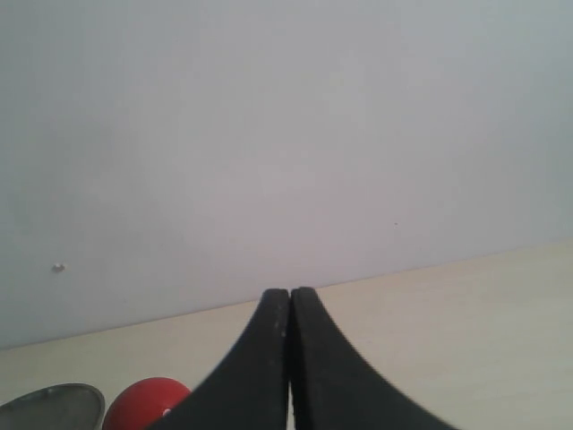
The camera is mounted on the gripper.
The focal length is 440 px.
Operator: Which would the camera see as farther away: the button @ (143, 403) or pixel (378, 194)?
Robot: Pixel (378, 194).
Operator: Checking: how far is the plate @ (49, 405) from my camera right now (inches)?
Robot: 21.4 in.
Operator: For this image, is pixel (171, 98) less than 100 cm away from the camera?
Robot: Yes.
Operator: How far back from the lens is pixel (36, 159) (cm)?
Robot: 63.8 cm.
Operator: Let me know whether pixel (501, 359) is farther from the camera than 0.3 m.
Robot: Yes.
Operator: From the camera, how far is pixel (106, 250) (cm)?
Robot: 68.2 cm.
